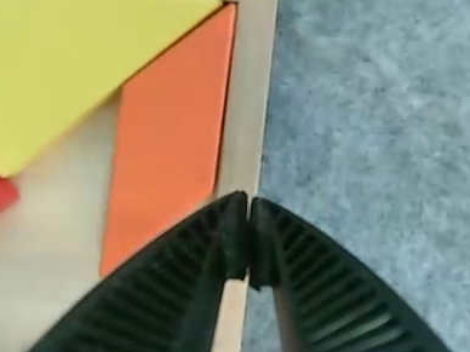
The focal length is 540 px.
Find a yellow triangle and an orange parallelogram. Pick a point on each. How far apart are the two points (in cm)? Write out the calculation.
Yellow triangle: pixel (18, 55), depth ≈ 13.2 cm
Orange parallelogram: pixel (171, 111), depth ≈ 13.3 cm
Gap across the image ≈ 3.9 cm
Depth gap = 13.3 − 13.2 = 0.1 cm
Distance = √(gap across the image² + depth gap²) = √(3.9² + 0.1²) = 3.9 cm
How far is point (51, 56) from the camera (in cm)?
13.2
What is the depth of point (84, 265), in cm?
14.0
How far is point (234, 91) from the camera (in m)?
0.136
